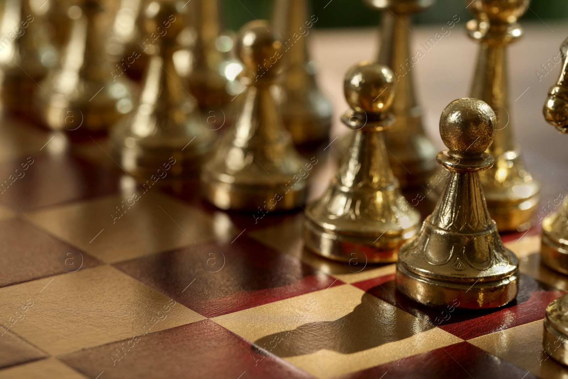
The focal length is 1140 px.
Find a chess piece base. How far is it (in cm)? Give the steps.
Location: (457, 291)
Opposite edges: (396, 286), (515, 294)
Size in pixels = √((515 - 396)² + (294 - 286)²) = 119 px
Actual size ≈ 2.7 cm
Distance = focal length × actual size / size in pixels = 1140 × 2.7 / 119 = 25.9 cm
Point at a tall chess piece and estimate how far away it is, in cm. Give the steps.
Location: (460, 224)
Opposite edges: (455, 306), (469, 98)
Size in pixels = √((469 - 455)² + (306 - 98)²) = 208 px
Actual size ≈ 4.7 cm
Distance = focal length × actual size / size in pixels = 1140 × 4.7 / 208 = 25.8 cm
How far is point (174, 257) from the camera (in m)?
0.28
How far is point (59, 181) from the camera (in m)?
0.33
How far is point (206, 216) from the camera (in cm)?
31.0
